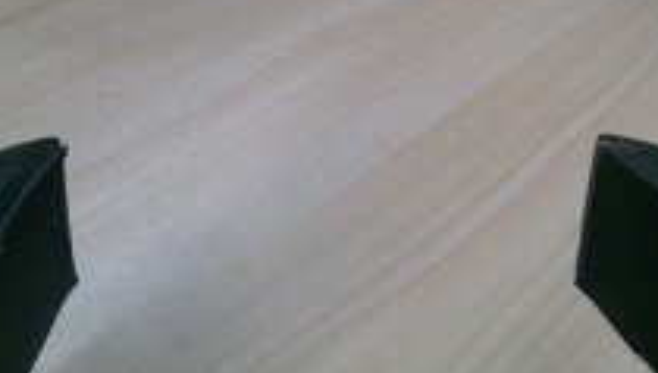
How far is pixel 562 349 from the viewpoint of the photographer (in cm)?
16.7

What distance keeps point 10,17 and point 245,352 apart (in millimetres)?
101

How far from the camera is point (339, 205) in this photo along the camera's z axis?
16.7cm

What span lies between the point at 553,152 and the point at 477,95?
0.025m

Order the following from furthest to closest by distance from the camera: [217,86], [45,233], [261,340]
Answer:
[217,86]
[261,340]
[45,233]

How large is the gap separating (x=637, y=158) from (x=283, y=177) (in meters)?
0.090

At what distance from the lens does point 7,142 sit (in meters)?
0.149

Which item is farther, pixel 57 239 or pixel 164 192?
pixel 164 192

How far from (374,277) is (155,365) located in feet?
0.175

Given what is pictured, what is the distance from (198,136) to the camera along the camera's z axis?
16.4cm

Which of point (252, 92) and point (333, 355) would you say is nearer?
point (333, 355)

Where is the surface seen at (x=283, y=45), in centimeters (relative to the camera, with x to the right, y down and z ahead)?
(-1.3, -3.9, 18.3)

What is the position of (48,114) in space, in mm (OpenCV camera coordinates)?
(-66, -17, 154)

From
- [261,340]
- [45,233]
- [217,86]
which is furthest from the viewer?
[217,86]

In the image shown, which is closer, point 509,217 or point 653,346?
point 653,346

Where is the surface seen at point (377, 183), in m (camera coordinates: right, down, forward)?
(0.012, -0.001, 0.173)

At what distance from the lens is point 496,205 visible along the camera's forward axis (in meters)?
0.180

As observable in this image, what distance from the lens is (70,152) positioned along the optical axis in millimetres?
152

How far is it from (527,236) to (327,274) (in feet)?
0.180

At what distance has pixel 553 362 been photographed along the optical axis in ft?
0.542

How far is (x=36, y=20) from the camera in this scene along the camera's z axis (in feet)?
0.538

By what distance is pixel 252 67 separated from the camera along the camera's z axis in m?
0.177

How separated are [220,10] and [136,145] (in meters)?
0.048
